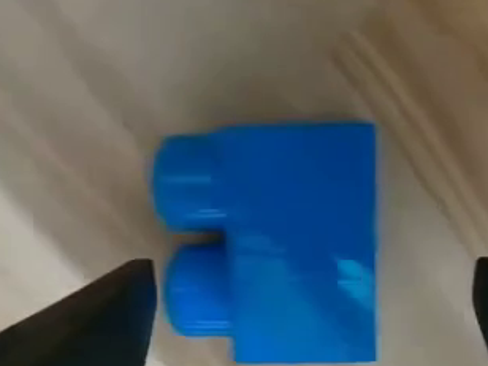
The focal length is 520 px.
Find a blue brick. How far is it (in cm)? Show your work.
Pixel: (276, 241)
Opposite edges: (263, 123), (267, 363)
Span in the image = sqrt((267 - 263)^2 + (363 - 123)^2) = 240 px
Actual span: about 6.4 cm
Depth = focal length * actual span / span in the image = 520 * 6.4 / 240 = 13.9 cm
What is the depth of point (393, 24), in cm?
15.0
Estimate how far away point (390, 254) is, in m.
0.16
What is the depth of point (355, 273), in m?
0.13
